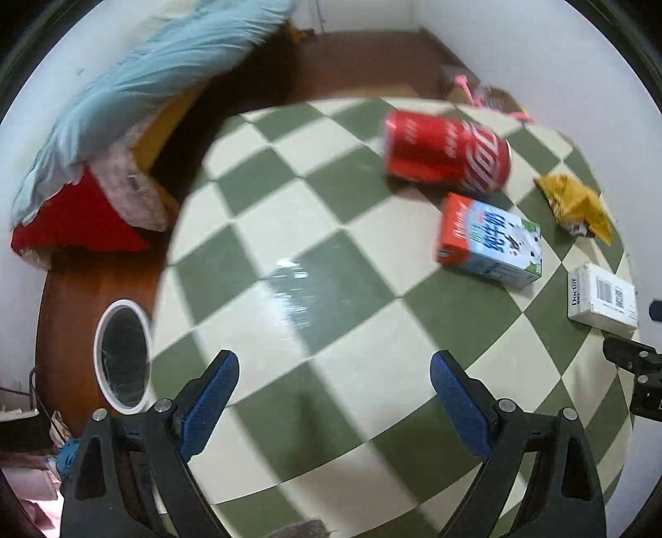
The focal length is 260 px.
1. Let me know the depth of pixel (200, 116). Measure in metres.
1.046 m
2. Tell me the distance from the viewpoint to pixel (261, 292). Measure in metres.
0.197 m
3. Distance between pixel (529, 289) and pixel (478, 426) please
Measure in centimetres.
16.7 cm
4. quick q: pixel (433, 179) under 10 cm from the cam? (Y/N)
N
